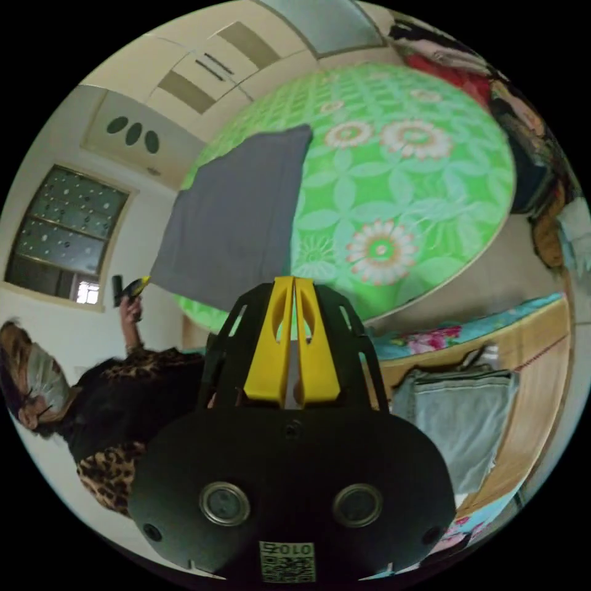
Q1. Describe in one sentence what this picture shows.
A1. A fisheye view from a black gripper with yellow fingers shows a dark grey cloth laid on a green floral surface, with a masked person on the left and folded clothes on the right.

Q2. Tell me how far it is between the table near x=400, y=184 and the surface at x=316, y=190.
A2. 12.2 centimetres

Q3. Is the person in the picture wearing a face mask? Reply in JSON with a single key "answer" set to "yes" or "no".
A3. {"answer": "yes"}

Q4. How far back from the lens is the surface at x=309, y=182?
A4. 23.6 centimetres

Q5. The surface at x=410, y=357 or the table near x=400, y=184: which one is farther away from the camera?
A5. the surface at x=410, y=357

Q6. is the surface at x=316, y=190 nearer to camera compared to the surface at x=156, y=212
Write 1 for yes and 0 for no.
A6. 1

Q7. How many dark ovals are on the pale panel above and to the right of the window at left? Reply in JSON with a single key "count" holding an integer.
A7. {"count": 3}

